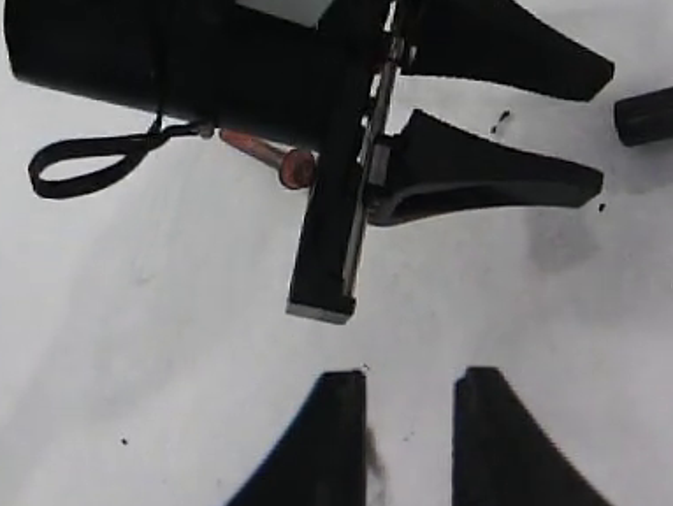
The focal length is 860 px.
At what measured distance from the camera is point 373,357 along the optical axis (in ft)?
1.214

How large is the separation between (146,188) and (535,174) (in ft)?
0.968

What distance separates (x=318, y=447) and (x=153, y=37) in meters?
0.162

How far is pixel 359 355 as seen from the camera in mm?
375

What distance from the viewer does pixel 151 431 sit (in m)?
0.441

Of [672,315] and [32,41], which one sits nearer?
[32,41]

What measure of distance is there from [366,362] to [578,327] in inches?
3.80

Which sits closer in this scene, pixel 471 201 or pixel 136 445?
pixel 471 201

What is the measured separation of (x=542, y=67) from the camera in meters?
0.254

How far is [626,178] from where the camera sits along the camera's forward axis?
319mm

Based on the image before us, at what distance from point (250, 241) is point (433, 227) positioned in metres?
0.107

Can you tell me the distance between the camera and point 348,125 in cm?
23.0

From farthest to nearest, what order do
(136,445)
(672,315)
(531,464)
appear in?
(136,445) > (672,315) > (531,464)

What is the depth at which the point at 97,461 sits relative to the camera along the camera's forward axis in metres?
0.460

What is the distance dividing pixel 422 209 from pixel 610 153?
106 mm

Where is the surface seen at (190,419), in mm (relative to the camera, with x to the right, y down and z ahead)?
(-69, 79, 427)

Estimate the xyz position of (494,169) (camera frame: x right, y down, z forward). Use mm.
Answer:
(46, -24, 246)

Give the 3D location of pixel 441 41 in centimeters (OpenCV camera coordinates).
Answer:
(3.2, -6.4, 25.5)

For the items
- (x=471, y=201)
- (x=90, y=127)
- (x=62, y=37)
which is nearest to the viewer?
(x=62, y=37)

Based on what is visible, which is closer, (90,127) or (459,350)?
(459,350)

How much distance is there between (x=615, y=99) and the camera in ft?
1.080

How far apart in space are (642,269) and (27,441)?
0.351 m

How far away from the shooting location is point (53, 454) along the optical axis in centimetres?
48.1
